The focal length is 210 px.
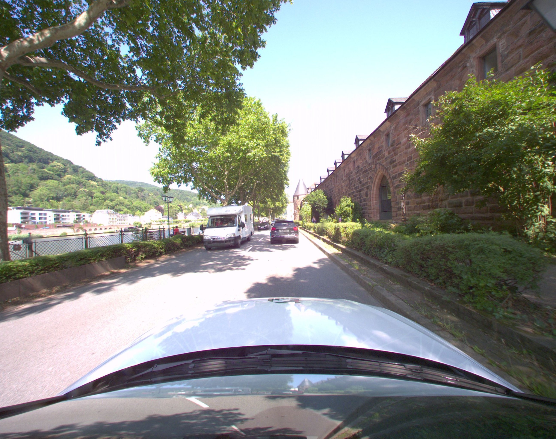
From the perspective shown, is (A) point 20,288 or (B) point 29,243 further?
(B) point 29,243

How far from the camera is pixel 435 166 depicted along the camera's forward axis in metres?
6.02

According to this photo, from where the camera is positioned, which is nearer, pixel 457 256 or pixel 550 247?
pixel 457 256

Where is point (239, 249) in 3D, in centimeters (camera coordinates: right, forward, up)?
(-221, 1095, -164)

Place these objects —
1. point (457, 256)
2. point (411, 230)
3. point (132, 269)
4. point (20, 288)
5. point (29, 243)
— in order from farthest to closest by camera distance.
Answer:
point (411, 230) → point (29, 243) → point (132, 269) → point (20, 288) → point (457, 256)

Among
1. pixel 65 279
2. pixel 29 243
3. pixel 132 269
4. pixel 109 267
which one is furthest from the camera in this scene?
pixel 29 243

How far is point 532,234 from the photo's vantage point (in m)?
5.80

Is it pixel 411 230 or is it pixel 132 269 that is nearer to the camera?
pixel 132 269

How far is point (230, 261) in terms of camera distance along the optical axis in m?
7.85

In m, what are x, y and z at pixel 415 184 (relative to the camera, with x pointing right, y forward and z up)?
(5.83, 9.08, 1.45)

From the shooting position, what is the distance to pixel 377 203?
20.5 m

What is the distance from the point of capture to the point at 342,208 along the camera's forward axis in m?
22.8

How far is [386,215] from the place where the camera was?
755 inches

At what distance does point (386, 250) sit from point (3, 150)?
34.8ft

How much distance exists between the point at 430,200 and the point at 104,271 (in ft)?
52.9

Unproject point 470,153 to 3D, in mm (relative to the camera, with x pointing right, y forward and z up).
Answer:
(5293, 5832, 1792)

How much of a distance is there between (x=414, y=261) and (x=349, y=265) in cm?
223

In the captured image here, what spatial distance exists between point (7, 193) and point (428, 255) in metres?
10.3

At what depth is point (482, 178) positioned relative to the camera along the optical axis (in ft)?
19.3

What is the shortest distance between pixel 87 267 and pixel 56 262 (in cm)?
88

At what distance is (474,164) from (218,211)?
1175 centimetres

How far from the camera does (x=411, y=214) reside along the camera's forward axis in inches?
572

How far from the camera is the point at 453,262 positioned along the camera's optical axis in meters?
3.31
